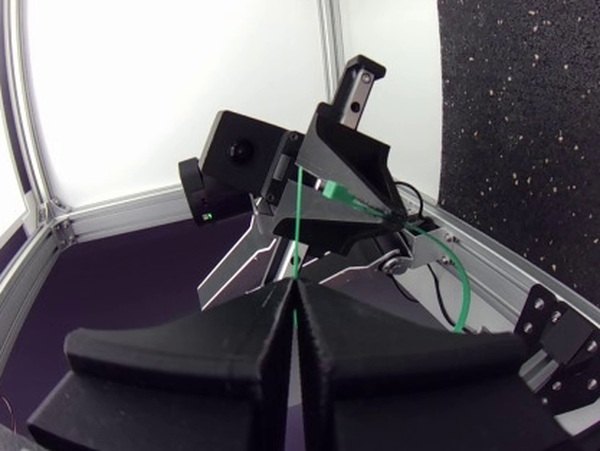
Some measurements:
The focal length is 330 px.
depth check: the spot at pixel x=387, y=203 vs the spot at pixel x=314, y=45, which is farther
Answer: spot at pixel x=314, y=45
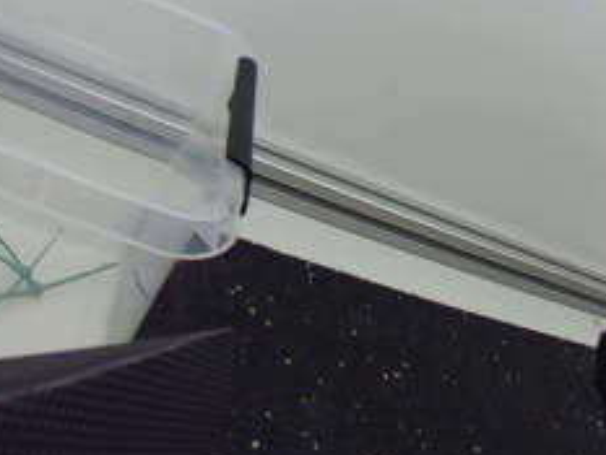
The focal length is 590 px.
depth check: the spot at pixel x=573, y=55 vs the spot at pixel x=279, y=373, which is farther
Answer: spot at pixel x=573, y=55
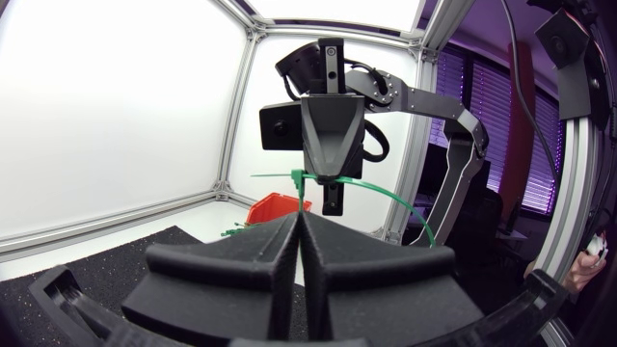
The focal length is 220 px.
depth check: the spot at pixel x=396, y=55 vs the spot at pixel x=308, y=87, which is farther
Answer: spot at pixel x=396, y=55
